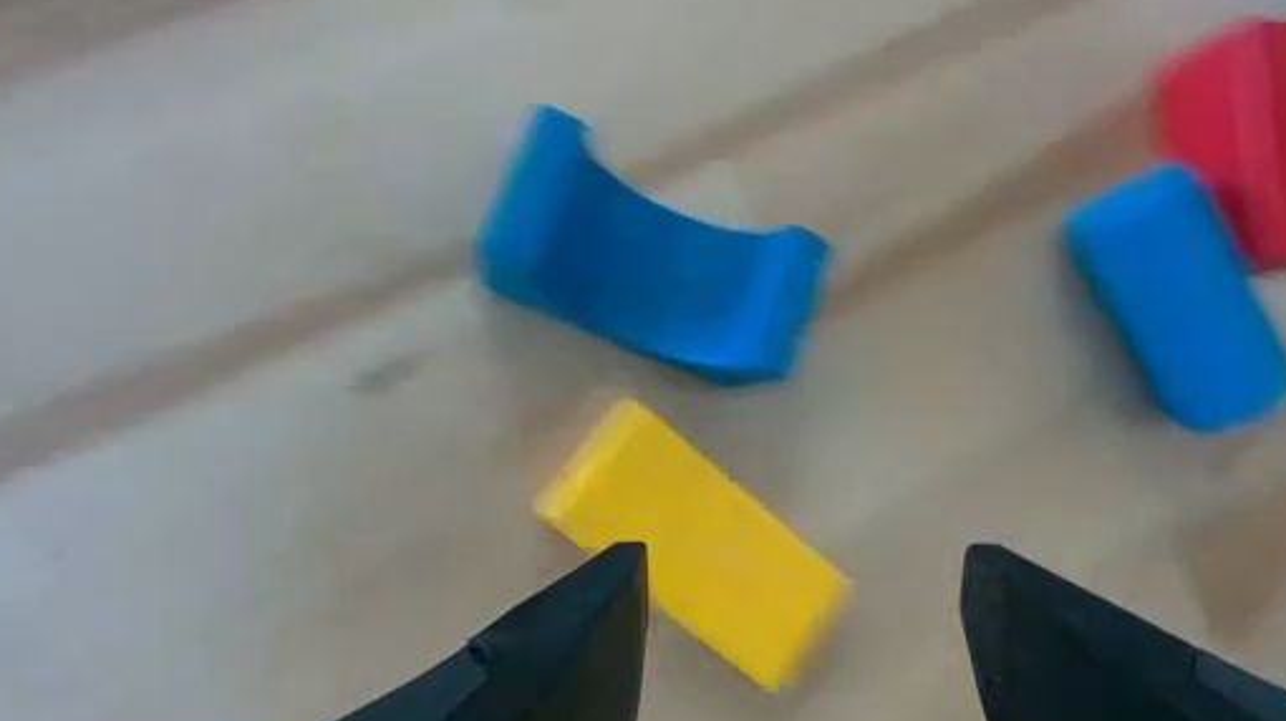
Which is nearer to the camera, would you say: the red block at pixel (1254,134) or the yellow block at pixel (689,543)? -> the yellow block
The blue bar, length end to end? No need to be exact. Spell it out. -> three inches
